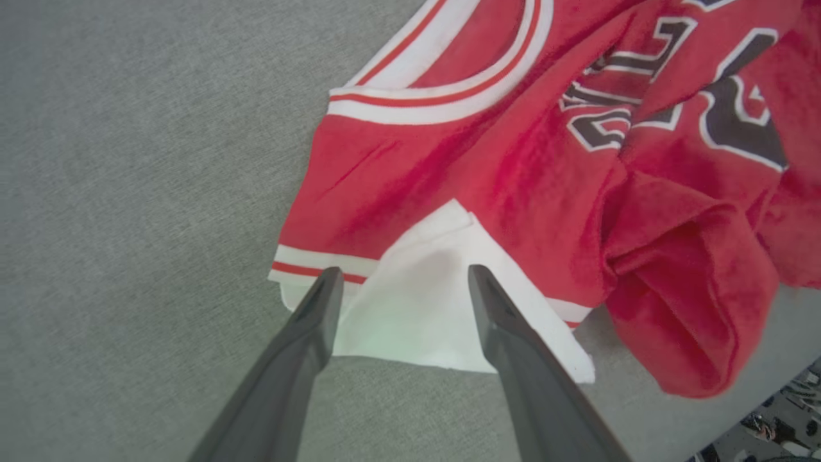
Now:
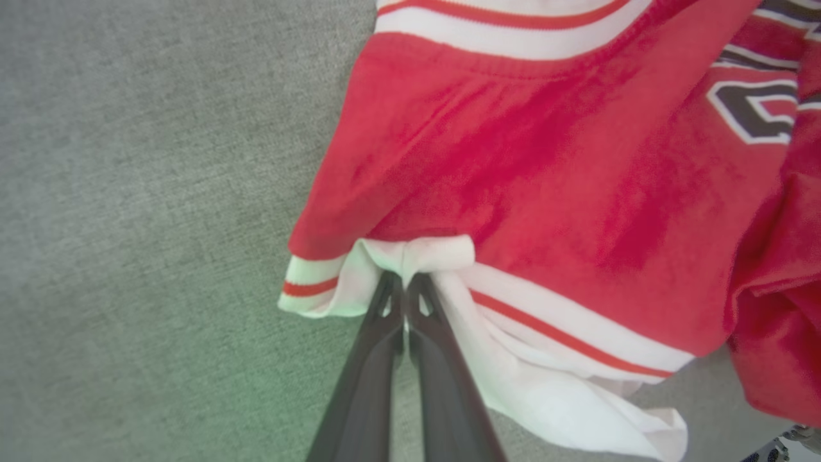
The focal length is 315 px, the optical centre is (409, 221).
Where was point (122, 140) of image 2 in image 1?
[167, 290]
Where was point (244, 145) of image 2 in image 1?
[238, 278]
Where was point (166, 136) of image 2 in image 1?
[192, 282]
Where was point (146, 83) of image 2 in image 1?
[175, 252]
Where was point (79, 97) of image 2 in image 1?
[137, 269]
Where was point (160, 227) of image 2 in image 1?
[196, 338]
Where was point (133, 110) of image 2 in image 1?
[170, 270]
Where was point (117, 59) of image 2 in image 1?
[155, 241]
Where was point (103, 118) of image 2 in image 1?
[153, 278]
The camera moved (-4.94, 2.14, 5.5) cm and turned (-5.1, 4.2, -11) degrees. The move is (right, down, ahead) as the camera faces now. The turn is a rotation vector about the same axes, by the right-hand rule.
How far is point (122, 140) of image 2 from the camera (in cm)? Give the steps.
Match in image 1: (167, 290)
Lens distortion: too large to triangulate
Depth by eye ~ 9.4 cm
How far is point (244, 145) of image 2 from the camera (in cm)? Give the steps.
Match in image 1: (238, 278)
Lens distortion: small
With the camera's turn undone = (238, 278) rotated by (5.1, -4.2, 11) degrees = (203, 214)
Disparity in y = 214 - 145 = 69 px
Pixels from centre = 214 - 221 = -7 px
Depth = (focal length * move down - pixels from centre * move ahead) / disparity = (315 * 2.14 - (-7) * 5.5) / 69 = (674.1 - (-38.5)) / 69 = 712.6 / 69 = 10.3 cm
